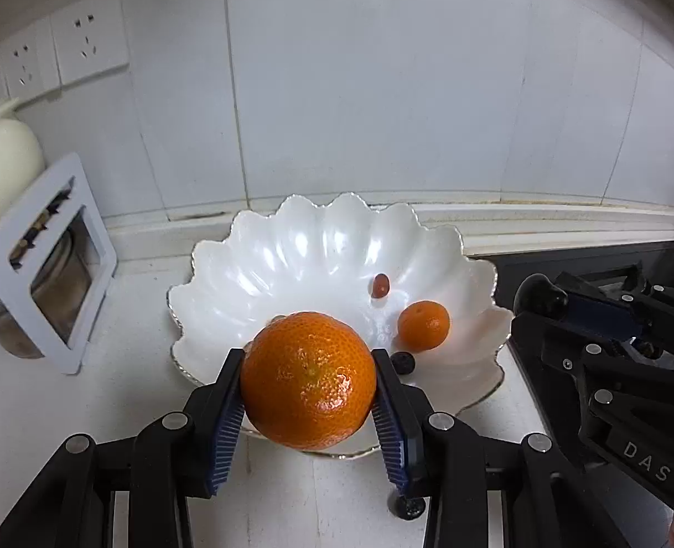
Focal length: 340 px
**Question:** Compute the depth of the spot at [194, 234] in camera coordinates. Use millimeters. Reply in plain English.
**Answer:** From the lens, the spot at [194, 234] is about 387 millimeters away.

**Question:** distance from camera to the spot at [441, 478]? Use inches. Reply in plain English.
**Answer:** The camera is separated from the spot at [441, 478] by 2.5 inches.

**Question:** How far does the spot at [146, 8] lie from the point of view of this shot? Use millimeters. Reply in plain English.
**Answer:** Relative to the camera, the spot at [146, 8] sits at a depth of 213 millimeters.

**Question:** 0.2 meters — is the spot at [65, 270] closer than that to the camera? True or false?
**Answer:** false

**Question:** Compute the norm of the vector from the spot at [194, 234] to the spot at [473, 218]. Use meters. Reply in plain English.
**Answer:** The 3D distance between the spot at [194, 234] and the spot at [473, 218] comes to 0.364 meters.

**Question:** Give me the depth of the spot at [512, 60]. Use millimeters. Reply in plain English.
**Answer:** The camera is separated from the spot at [512, 60] by 302 millimeters.

